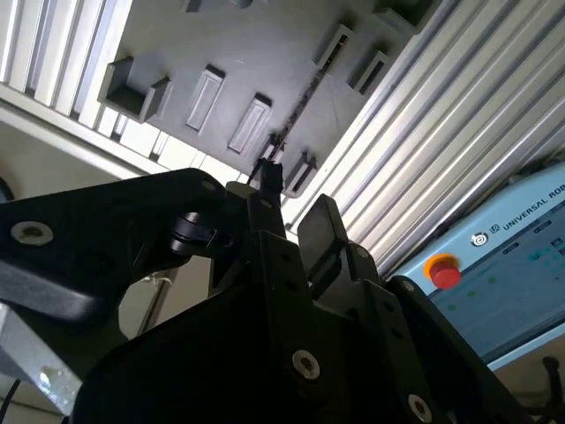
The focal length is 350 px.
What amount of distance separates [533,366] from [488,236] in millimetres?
1912

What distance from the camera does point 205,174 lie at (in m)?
0.112

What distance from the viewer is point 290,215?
0.384 metres

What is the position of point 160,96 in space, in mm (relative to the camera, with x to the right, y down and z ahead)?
(-105, -99, 300)

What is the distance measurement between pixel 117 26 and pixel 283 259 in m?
0.292

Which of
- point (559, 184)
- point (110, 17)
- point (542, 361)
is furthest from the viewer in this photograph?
point (542, 361)

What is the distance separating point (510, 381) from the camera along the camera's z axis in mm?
1816

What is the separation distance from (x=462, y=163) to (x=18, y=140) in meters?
0.441

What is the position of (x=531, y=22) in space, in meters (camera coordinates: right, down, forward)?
(0.206, -0.156, 0.285)

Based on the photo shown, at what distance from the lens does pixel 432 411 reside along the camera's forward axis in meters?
0.065

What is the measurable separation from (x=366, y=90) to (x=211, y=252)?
0.234m

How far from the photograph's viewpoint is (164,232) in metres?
0.098

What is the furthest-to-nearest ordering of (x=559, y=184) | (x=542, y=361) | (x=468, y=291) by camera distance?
1. (x=542, y=361)
2. (x=468, y=291)
3. (x=559, y=184)

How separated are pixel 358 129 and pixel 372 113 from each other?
0.019m

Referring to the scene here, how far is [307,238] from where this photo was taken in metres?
0.148

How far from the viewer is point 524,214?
342 mm

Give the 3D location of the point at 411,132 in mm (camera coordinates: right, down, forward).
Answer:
(125, -76, 334)

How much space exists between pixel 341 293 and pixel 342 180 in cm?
26.5

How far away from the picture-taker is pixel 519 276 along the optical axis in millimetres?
386

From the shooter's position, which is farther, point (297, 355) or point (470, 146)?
point (470, 146)

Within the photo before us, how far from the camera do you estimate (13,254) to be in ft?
0.202

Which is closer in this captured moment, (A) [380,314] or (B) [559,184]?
(A) [380,314]
